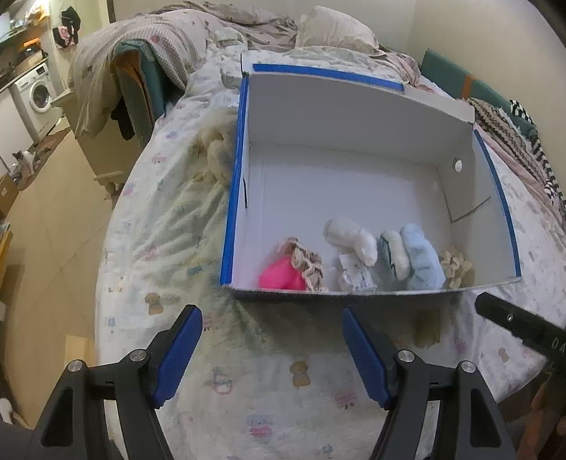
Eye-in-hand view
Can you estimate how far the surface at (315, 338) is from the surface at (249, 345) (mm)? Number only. 69
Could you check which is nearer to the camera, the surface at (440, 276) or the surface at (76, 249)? surface at (440, 276)
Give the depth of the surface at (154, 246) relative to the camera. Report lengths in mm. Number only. 269
